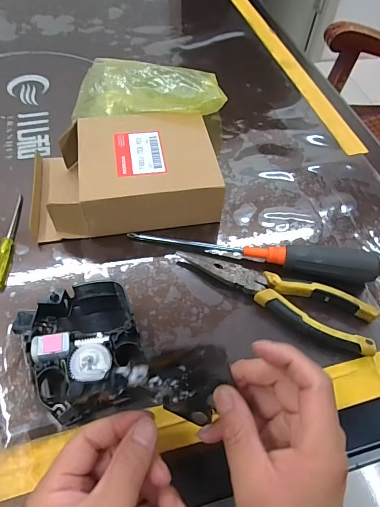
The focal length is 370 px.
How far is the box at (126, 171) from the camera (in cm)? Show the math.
Opposite edges: (33, 185), (219, 166)
True size ≈ 20.8 cm
Size in pixels = √((219 − 33)² + (185 − 166)²) = 187 px
Distance = focal length × true size / size in pixels = 370 × 20.8 / 187 = 41.2 cm
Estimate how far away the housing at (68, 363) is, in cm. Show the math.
Opposite edges: (52, 291), (94, 417)
True size ≈ 11.3 cm
Size in pixels = √((94 − 52)² + (417 − 291)²) = 133 px
Distance = focal length × true size / size in pixels = 370 × 11.3 / 133 = 31.4 cm
